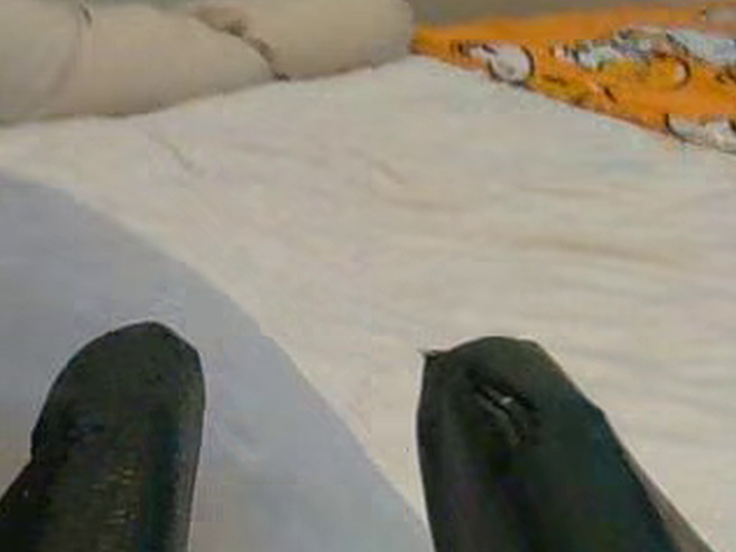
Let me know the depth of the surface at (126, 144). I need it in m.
0.942
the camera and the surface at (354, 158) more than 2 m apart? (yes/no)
No
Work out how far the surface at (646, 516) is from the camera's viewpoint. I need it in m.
0.071
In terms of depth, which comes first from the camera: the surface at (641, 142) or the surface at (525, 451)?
surface at (525, 451)
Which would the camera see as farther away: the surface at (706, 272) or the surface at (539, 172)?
surface at (539, 172)
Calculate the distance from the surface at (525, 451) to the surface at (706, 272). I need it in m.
0.689
